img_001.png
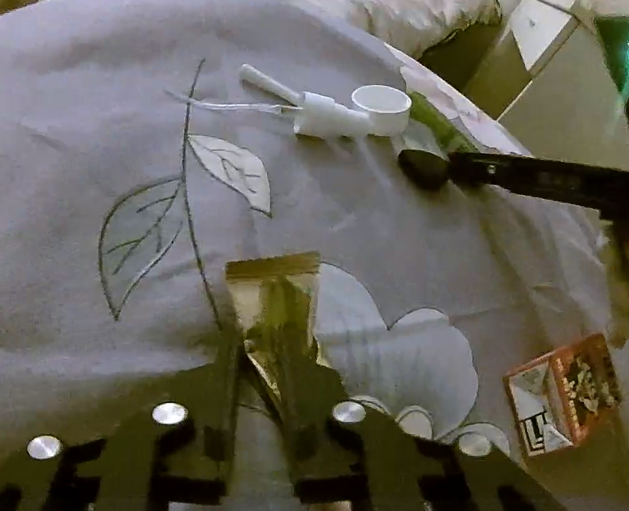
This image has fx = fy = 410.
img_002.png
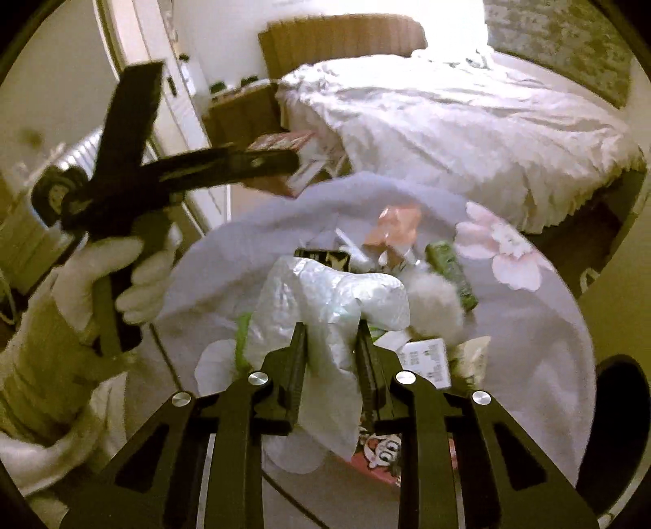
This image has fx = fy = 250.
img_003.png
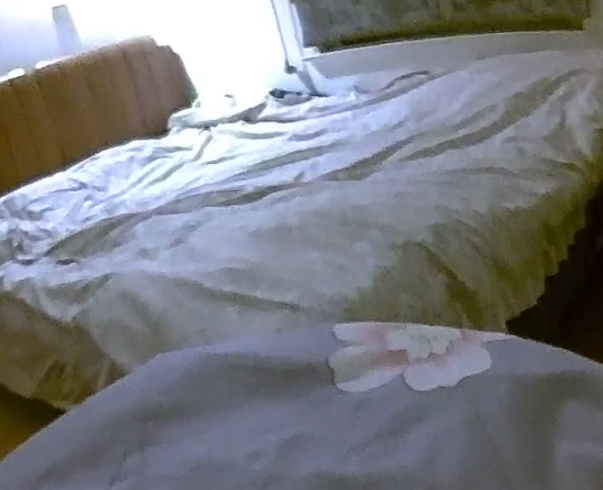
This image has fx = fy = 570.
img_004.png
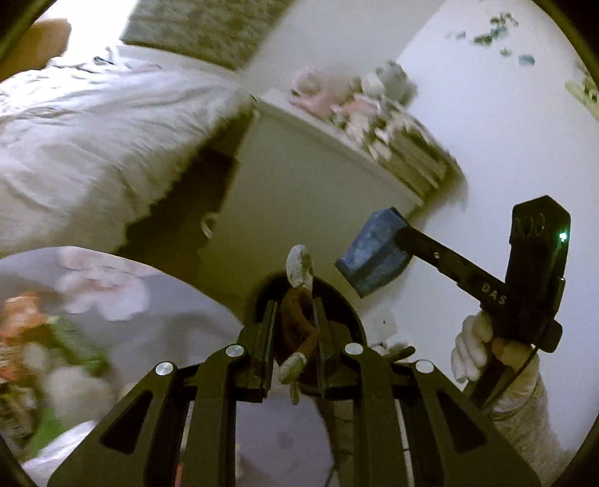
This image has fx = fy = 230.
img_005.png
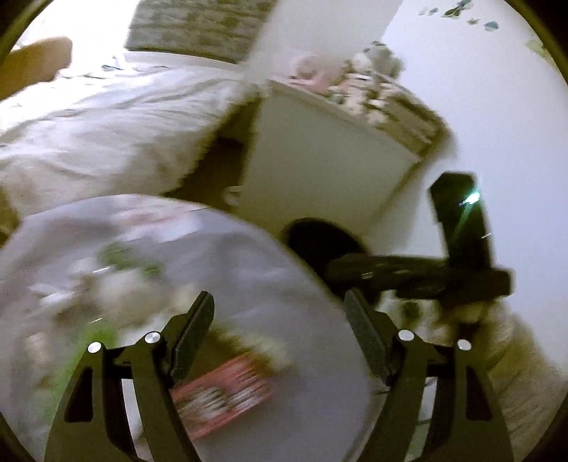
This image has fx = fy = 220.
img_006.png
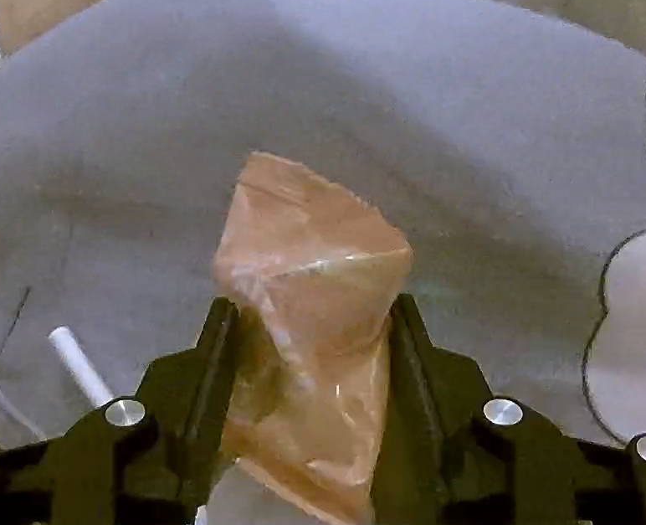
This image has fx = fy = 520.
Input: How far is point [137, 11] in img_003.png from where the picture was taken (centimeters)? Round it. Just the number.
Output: 278
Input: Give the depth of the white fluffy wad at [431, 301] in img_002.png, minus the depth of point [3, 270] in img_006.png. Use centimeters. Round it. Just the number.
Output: 3
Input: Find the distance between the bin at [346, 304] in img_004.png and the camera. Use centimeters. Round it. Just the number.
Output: 53
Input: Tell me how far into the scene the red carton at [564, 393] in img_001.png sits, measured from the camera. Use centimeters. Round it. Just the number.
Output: 15
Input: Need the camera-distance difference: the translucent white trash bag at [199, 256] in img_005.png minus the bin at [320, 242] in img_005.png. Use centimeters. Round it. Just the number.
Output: -33
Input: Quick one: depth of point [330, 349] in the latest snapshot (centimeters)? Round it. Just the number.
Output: 11
